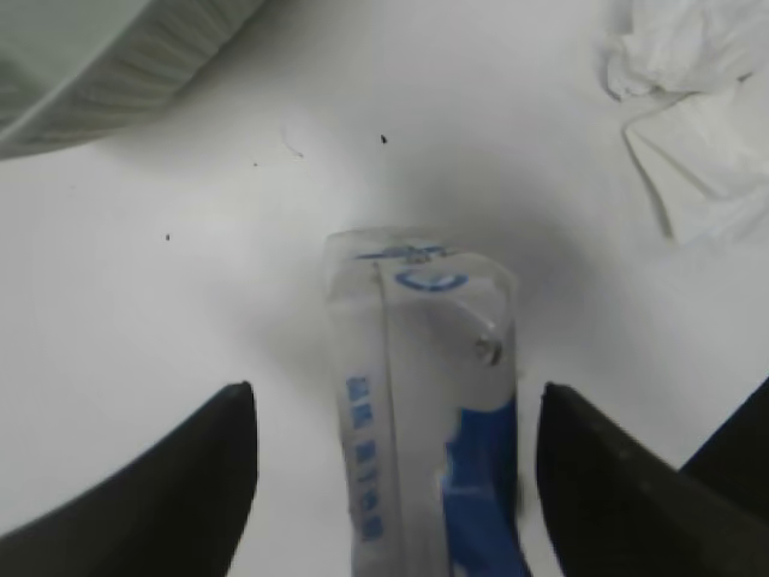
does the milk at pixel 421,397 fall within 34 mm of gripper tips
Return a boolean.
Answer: True
